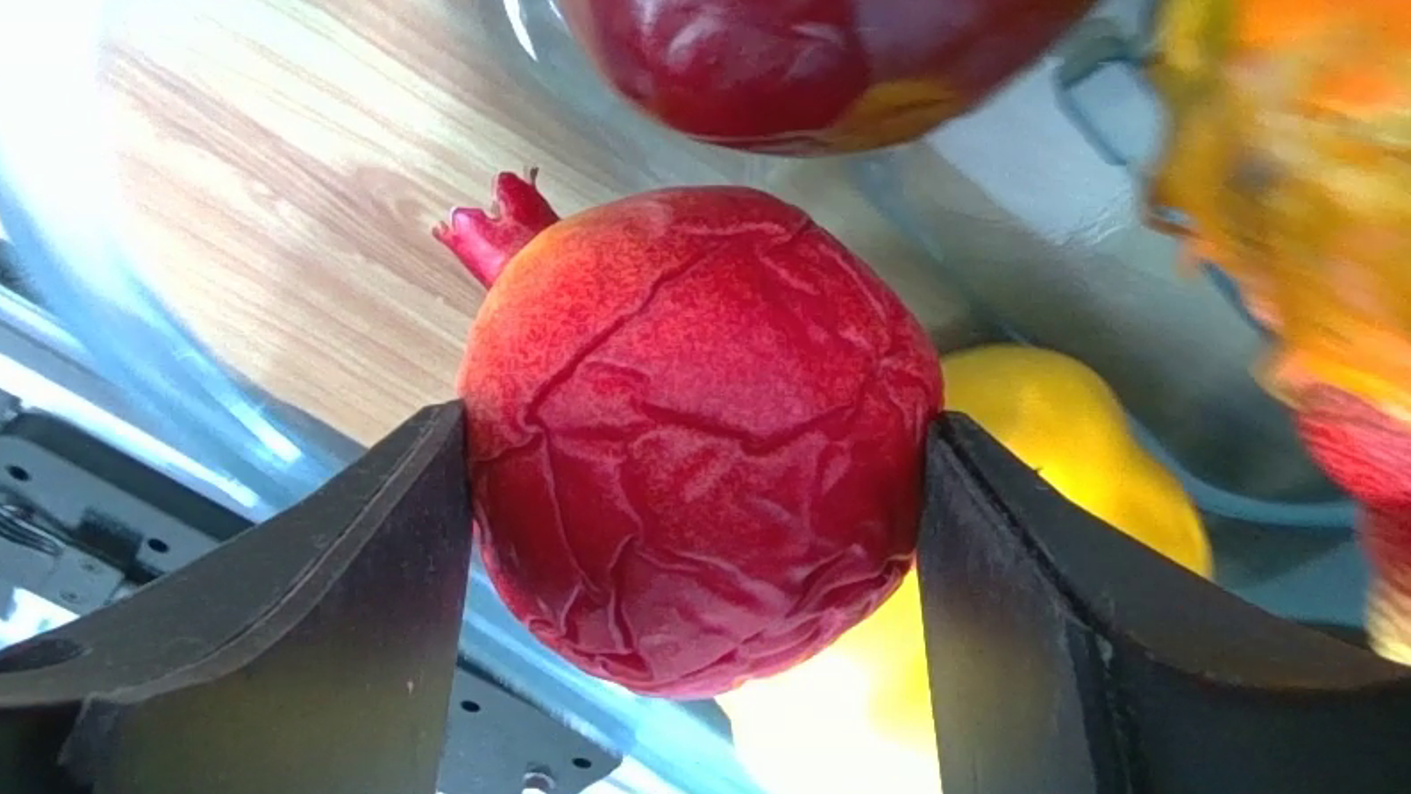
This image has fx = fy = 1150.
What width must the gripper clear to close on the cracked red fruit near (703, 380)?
5.7 centimetres.

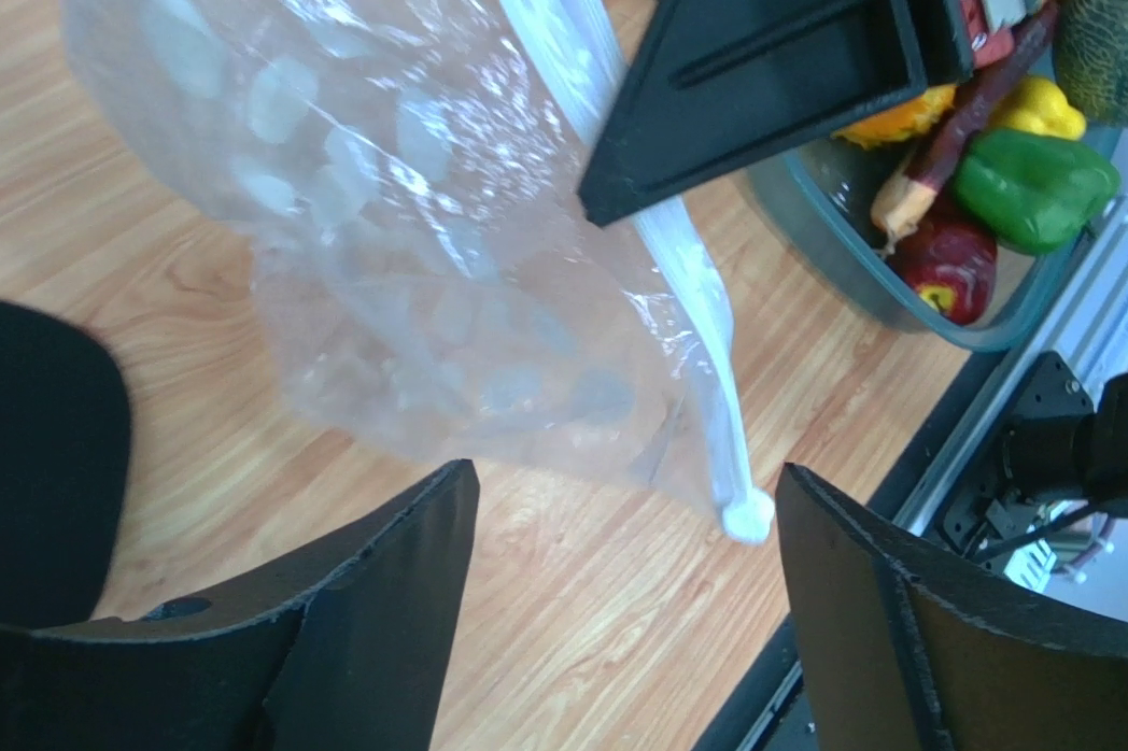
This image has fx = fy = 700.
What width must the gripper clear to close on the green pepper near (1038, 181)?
8.6 centimetres.

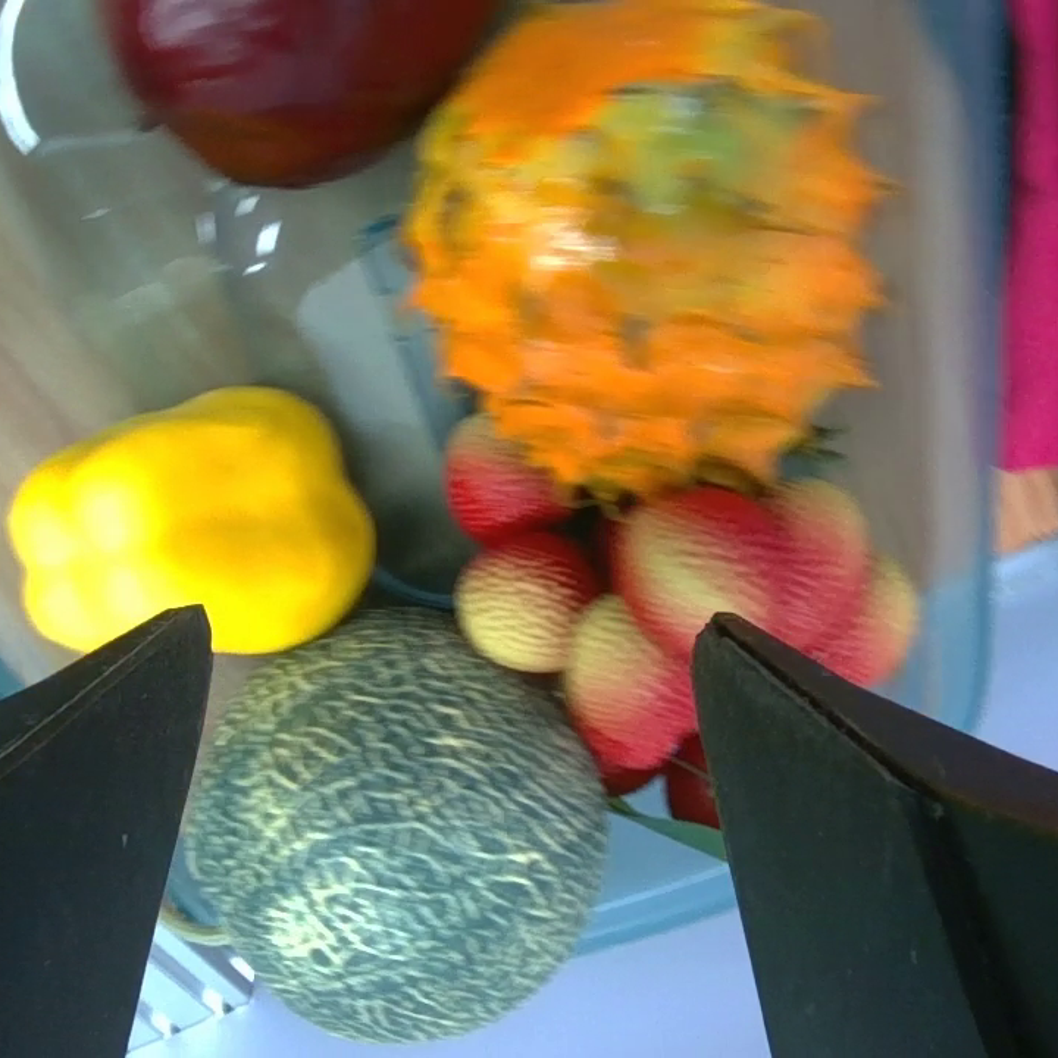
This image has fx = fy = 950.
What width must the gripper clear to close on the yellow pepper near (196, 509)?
6.1 centimetres.

